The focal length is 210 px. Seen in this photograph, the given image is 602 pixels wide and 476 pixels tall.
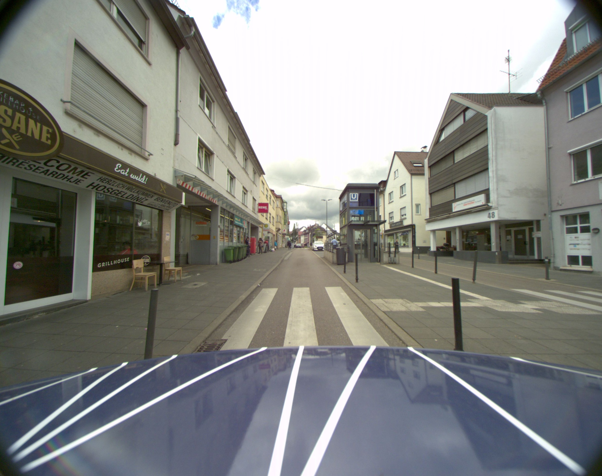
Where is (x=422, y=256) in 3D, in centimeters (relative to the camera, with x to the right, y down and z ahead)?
(1255, 163, 2208)

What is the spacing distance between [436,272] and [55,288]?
1371 centimetres

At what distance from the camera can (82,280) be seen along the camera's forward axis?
4.63 meters

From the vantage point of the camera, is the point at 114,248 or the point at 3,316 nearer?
the point at 3,316

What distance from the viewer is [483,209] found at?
1447cm

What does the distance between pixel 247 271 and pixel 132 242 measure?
4.93 metres

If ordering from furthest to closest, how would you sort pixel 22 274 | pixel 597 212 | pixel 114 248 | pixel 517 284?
pixel 597 212, pixel 517 284, pixel 114 248, pixel 22 274

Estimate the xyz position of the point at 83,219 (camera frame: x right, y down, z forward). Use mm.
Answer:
(-4839, -468, 4668)

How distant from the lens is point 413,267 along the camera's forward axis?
514 inches

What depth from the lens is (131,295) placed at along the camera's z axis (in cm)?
582

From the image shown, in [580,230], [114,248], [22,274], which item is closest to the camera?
[22,274]

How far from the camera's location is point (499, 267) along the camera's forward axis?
13.1 meters

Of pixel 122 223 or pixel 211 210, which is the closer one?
pixel 122 223

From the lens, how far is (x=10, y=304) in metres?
3.65

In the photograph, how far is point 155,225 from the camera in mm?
7118

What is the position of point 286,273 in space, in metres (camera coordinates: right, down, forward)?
(-0.80, 1.66, 10.71)

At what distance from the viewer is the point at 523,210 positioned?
44.3ft

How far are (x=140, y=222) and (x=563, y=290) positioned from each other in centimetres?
1473

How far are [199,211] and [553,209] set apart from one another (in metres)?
19.2

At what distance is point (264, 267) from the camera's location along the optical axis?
12.4m

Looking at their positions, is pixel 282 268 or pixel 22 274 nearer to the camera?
pixel 22 274

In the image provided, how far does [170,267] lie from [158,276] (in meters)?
1.20

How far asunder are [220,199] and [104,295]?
7.00 meters
